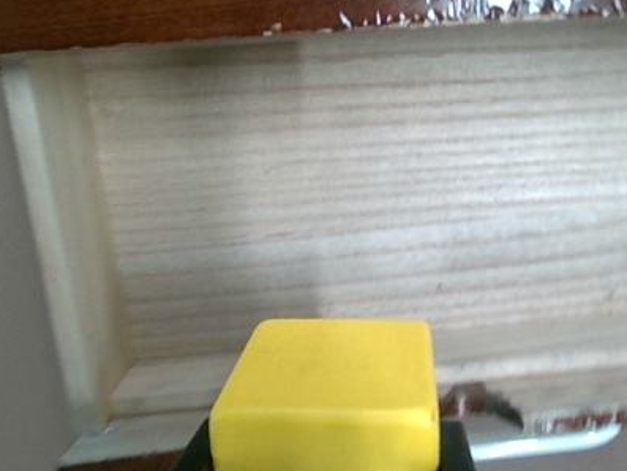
is the spot at <503, 3> further away than 0.4 meters from cam nope
distance camera the spot at <520, 427> 0.240 meters
between the spot at <394, 122> and the spot at <389, 402> which is further from camera the spot at <394, 122>
